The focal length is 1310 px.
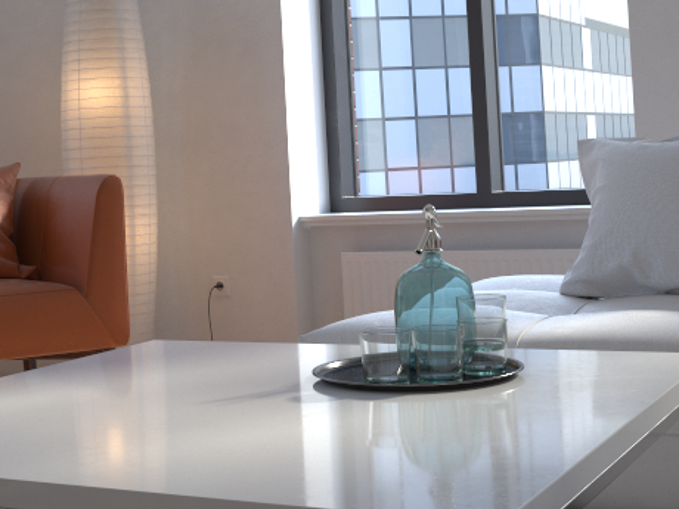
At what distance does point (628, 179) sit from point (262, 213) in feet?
6.58

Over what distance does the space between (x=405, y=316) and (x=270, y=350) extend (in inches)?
16.0

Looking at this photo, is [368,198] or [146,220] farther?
[368,198]

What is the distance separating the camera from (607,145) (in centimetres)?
351

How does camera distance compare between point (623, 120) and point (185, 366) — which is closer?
point (185, 366)

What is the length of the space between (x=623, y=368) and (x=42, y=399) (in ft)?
2.95

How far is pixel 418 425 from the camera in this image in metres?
1.70

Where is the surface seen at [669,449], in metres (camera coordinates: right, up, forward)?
(0.63, -0.37, 2.63)

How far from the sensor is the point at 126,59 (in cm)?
472

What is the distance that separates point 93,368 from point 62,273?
188 centimetres

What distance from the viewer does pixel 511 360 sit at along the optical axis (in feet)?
7.03

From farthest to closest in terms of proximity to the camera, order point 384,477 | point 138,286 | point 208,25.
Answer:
point 208,25 > point 138,286 > point 384,477

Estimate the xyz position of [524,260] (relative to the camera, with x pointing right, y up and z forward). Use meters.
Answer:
(0.65, -0.02, 4.68)

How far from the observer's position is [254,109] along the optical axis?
5.04 metres

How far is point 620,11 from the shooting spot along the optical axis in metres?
4.89

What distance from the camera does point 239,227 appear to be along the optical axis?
5.11 meters

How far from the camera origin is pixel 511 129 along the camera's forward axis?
5.10m

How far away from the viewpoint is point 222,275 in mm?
5167

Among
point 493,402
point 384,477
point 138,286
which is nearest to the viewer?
point 384,477

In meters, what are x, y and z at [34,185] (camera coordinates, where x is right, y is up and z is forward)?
(-1.06, 0.24, 4.48)

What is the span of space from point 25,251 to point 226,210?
3.17ft

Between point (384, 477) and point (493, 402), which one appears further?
point (493, 402)

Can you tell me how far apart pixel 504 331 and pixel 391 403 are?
28cm
